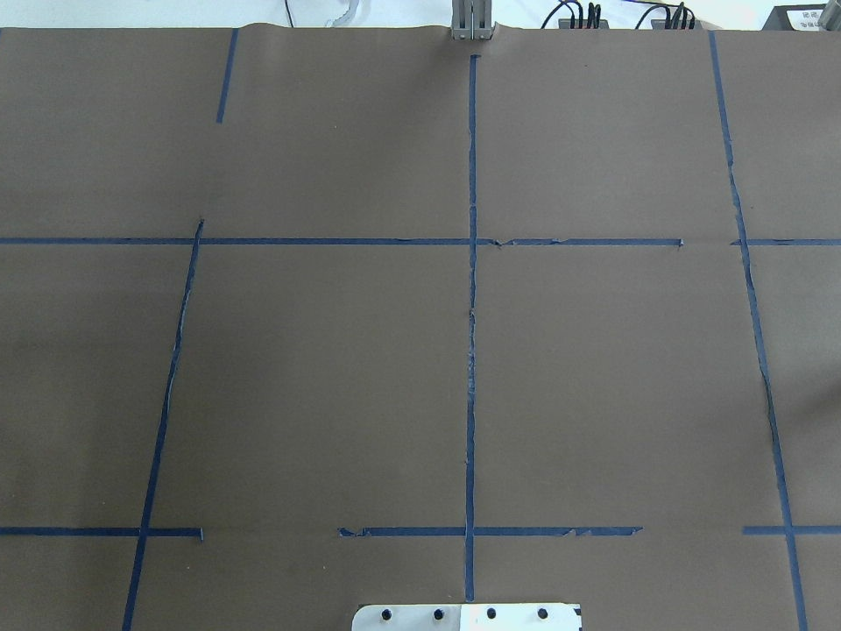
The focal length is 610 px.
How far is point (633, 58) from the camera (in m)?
1.022
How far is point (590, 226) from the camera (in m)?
0.905
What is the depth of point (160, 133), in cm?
96.3
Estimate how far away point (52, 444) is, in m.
0.789
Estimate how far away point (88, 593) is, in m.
0.725
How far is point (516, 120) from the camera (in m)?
0.979
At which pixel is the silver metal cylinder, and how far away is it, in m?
(838, 16), 1.076 m
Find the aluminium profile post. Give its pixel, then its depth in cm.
(470, 20), 99.2 cm
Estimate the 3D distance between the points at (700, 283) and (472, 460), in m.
0.413
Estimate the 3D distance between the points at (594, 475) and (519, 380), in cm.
15.6
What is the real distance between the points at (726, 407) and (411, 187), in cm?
55.4
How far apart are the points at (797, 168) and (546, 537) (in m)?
0.676
